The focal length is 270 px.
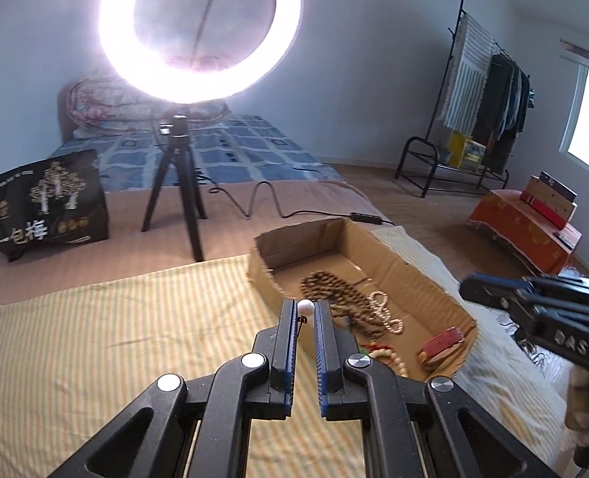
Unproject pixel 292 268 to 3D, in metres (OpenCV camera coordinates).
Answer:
(-0.002, 0.041, 0.374)

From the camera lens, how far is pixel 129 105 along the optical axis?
827mm

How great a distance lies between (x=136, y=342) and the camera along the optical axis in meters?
0.24

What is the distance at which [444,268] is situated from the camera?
0.46 metres

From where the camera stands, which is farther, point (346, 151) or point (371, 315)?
point (346, 151)

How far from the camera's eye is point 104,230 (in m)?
0.35

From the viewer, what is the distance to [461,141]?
176.7 centimetres

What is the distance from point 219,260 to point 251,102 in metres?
1.43

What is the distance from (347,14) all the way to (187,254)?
1.82 m

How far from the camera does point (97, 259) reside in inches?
12.66

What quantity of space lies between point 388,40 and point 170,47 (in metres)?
1.92

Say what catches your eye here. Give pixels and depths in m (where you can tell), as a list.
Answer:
- white bead [305,308]: 0.123 m
- tripod [186,182]: 0.342 m
- orange box [526,230]: 1.118 m
- pale bead strand [386,311]
- black bag [46,202]
- brown bead necklace [338,292]

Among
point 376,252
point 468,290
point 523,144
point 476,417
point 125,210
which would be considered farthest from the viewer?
point 523,144

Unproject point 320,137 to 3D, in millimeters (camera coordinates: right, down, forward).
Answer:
(181, -723, 1822)

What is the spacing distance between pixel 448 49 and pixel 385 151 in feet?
3.88

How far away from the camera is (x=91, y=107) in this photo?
0.74 m

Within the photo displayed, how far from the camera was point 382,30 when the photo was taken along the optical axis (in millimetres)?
1420

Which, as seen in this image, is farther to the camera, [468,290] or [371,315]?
[371,315]
